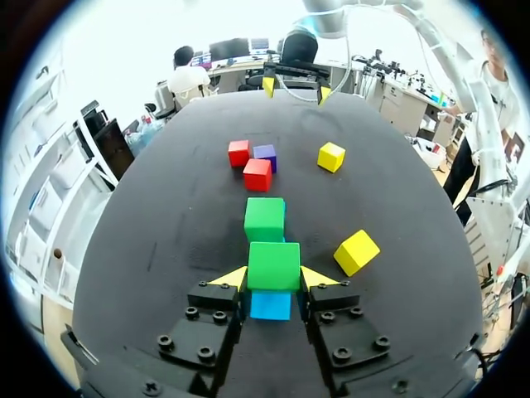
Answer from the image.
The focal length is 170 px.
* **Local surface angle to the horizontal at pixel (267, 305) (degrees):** 4
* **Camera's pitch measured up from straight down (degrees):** 41
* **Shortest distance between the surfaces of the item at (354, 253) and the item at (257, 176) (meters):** 0.116
